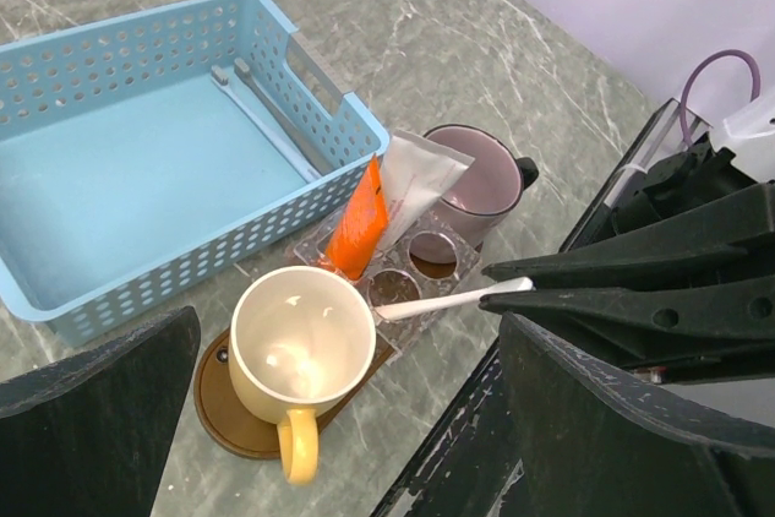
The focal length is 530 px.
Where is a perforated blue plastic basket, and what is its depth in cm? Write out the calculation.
Pixel: (112, 179)
Edges: (87, 26), (217, 270)
Span in the image = sqrt((217 - 87)^2 + (270 - 26)^2) = 276 px
Real span: about 21.5 cm
Depth = focal length * real span / span in the image = 530 * 21.5 / 276 = 41.3 cm
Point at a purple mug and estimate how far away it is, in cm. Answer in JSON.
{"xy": [508, 169], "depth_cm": 42.7}
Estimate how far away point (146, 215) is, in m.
0.435
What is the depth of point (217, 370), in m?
0.369
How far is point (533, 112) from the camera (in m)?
0.643
